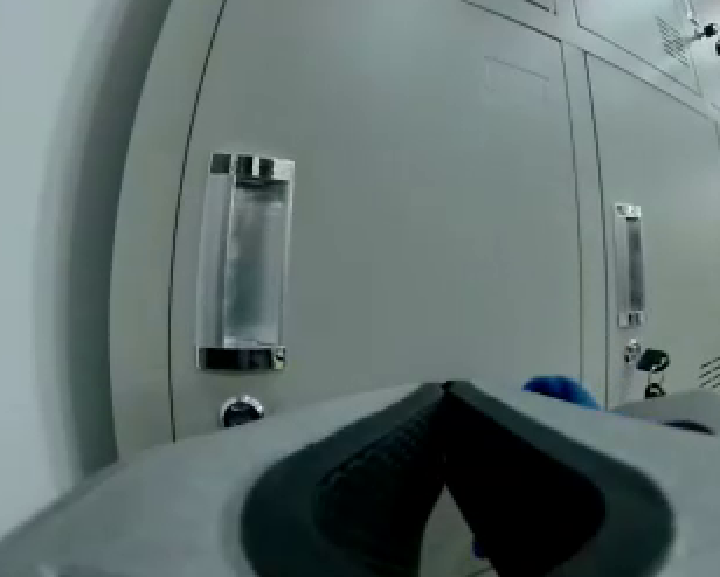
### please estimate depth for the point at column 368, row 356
The image puts the point at column 368, row 356 at a depth of 0.196 m.

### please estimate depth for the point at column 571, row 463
The image puts the point at column 571, row 463 at a depth of 0.061 m.

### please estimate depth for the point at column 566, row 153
The image puts the point at column 566, row 153 at a depth of 0.223 m.

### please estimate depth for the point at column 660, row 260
The image puts the point at column 660, row 260 at a depth of 0.253 m.

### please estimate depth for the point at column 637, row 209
The image puts the point at column 637, row 209 at a depth of 0.243 m.

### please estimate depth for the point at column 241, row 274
The image puts the point at column 241, row 274 at a depth of 0.180 m.

